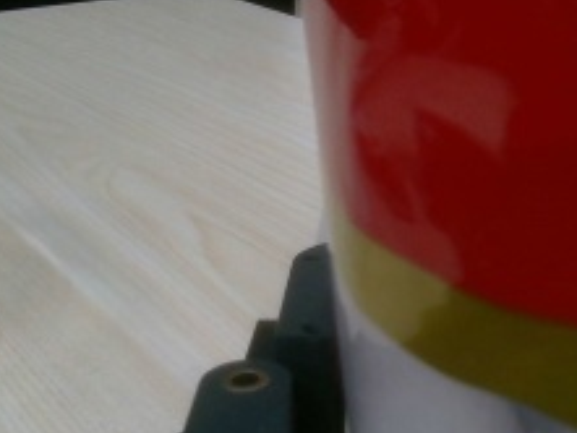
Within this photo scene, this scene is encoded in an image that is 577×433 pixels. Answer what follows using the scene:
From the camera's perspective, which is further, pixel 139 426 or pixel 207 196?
pixel 207 196

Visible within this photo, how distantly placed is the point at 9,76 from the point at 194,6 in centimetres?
25.4

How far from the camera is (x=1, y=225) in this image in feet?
0.95

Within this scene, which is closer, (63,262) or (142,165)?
(63,262)

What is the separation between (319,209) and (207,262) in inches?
2.74

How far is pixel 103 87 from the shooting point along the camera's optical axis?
0.44 meters

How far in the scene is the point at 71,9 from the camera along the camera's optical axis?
0.62 meters

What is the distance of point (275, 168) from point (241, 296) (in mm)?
117

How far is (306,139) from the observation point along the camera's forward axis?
14.64 inches

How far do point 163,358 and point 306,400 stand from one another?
0.494ft

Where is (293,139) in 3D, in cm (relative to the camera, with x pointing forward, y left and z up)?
(37.2, -0.5, 4.9)

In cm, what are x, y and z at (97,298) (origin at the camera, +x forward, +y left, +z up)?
(24.2, 7.8, -3.4)

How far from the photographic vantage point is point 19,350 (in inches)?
8.56

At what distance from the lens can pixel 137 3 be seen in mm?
647

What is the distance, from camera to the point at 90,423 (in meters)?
0.19

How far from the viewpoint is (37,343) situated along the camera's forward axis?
0.22 metres

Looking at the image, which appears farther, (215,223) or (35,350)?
(215,223)

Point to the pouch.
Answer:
(528, 134)
